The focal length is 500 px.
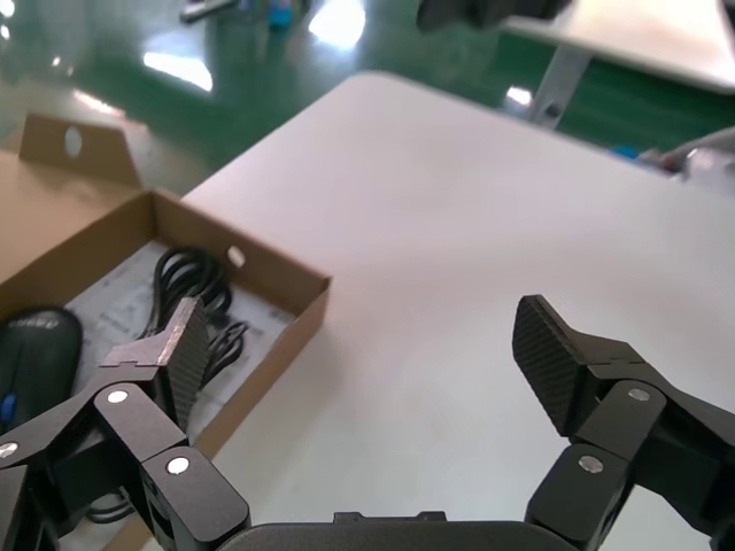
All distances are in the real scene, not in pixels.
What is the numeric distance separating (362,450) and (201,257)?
0.198 meters

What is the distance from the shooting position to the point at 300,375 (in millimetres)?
370

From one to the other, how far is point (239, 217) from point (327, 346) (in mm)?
174

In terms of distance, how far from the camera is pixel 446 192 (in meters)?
0.577

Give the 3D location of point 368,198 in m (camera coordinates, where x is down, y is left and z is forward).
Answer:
(-0.084, 0.001, 0.545)

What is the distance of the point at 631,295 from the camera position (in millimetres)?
502

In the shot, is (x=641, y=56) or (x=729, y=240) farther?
(x=641, y=56)

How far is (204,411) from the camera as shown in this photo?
32.9 centimetres

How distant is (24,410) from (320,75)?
2.412 meters

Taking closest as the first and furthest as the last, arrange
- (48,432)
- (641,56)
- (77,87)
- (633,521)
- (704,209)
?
(48,432)
(633,521)
(704,209)
(641,56)
(77,87)

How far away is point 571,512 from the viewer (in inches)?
3.04

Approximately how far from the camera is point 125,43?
239.1 cm

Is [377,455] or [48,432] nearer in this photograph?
[48,432]

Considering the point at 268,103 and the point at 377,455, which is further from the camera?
the point at 268,103

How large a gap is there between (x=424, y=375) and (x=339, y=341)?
0.071 metres

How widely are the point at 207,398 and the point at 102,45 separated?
260.9cm

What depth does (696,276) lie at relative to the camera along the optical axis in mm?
544

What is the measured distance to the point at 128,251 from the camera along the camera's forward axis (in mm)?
409

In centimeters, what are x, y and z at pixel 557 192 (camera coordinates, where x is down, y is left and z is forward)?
(-9.9, -22.5, 61.9)

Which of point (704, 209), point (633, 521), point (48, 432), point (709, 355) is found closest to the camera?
point (48, 432)

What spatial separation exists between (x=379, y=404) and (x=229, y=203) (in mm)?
261

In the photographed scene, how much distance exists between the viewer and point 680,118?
9.117 ft

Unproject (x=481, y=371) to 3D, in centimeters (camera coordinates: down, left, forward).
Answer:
(7.6, -8.9, 40.4)
